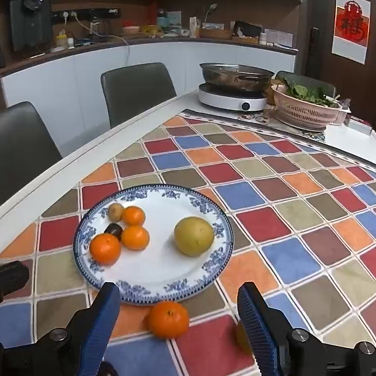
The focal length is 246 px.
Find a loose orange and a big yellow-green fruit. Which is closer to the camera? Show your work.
Loose orange: pixel (167, 320), depth ≈ 22.0 cm
Big yellow-green fruit: pixel (193, 236), depth ≈ 28.6 cm
Depths: 22.0 < 28.6
Closer: loose orange
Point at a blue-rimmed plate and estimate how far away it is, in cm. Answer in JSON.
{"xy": [153, 297], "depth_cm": 25.7}
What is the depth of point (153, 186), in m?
0.405
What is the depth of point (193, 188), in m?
0.424
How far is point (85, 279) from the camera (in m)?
0.287
